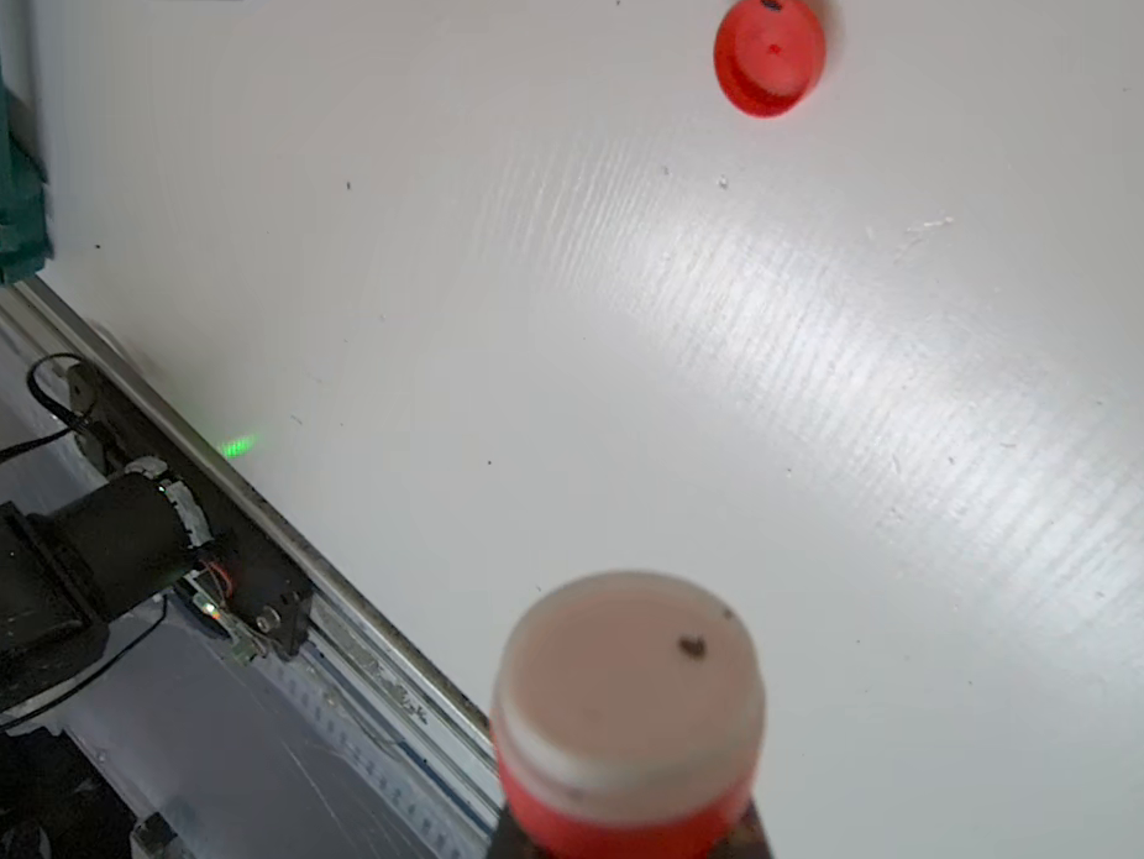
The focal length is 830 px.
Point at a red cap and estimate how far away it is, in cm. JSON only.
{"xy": [769, 38], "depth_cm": 19.6}
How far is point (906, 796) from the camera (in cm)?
26.7
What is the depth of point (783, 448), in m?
0.240
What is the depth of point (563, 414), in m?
0.280
